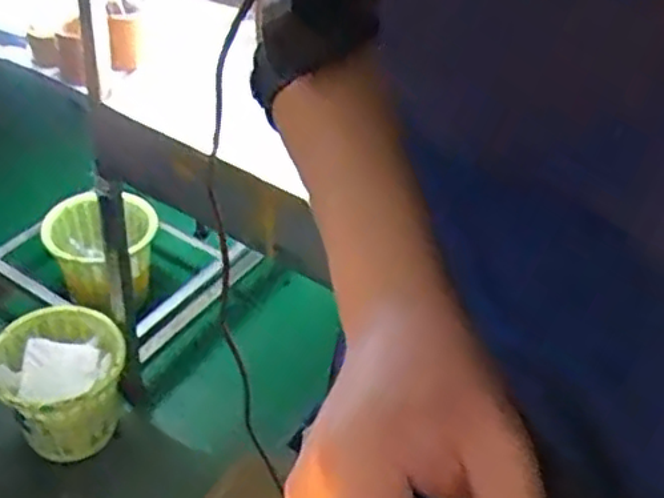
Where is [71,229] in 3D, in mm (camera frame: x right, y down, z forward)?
(-636, -47, 1916)

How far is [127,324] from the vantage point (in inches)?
62.45

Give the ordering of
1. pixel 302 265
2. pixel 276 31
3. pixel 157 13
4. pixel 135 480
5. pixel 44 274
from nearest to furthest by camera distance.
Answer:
1. pixel 276 31
2. pixel 302 265
3. pixel 157 13
4. pixel 135 480
5. pixel 44 274

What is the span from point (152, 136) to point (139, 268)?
20.48 inches

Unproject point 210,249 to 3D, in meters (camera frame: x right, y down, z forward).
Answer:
(-0.315, 0.002, 2.058)

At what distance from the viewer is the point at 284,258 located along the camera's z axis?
121.7 cm

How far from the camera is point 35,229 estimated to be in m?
1.926

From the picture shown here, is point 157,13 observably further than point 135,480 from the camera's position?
No

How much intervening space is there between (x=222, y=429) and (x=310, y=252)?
0.702 metres

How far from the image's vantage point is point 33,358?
1.536 m

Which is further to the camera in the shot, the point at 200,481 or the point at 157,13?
the point at 200,481

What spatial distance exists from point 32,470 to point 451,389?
1865 mm

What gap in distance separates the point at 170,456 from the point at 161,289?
38.4 cm

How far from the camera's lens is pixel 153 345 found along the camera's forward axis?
1.710 meters

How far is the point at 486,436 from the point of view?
0.776ft

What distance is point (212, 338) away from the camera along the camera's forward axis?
1.808m

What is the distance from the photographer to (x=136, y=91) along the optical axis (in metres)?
1.399

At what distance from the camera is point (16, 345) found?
1.538 m

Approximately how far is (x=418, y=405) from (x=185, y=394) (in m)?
1.561

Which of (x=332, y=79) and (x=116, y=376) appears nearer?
(x=332, y=79)

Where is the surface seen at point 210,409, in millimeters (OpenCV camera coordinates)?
(-271, 359, 1771)

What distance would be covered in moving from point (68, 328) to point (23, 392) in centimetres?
17.6

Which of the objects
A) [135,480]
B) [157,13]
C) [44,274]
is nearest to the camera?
[157,13]
